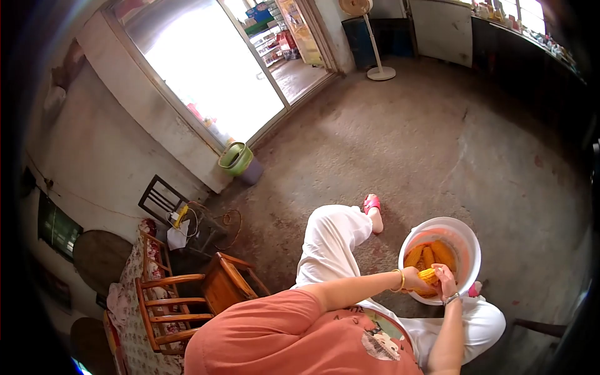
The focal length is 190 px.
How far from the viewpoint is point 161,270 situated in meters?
0.938

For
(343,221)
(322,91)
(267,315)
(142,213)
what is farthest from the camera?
(322,91)

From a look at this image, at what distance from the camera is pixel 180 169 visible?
1.276m

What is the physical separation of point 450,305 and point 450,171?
920mm

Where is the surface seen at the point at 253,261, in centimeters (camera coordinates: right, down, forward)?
(-40.0, 48.0, 119.2)

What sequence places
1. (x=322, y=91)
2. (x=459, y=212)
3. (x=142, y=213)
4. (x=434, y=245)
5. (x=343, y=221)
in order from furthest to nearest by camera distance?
(x=322, y=91) → (x=142, y=213) → (x=459, y=212) → (x=434, y=245) → (x=343, y=221)

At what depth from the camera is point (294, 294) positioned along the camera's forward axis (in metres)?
0.318

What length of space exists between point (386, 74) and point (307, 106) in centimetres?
94.7

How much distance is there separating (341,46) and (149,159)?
2039mm

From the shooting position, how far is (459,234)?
1.818 ft

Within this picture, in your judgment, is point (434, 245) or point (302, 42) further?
point (302, 42)

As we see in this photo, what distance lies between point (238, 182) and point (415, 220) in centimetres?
142.2

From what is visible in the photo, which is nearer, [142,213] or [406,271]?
[406,271]

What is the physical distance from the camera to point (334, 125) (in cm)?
156.6

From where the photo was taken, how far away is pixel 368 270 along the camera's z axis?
89.9 centimetres

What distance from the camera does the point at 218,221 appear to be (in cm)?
153.6

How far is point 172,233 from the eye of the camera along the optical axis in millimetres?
1131

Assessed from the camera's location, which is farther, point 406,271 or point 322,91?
point 322,91

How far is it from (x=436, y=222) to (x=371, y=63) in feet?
6.129

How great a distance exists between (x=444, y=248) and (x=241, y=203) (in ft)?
4.799

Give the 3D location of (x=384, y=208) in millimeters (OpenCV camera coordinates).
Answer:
(413, 106, 1057)

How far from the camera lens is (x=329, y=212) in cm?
64.7

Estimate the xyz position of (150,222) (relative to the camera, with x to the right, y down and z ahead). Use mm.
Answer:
(-1438, 287, 1236)
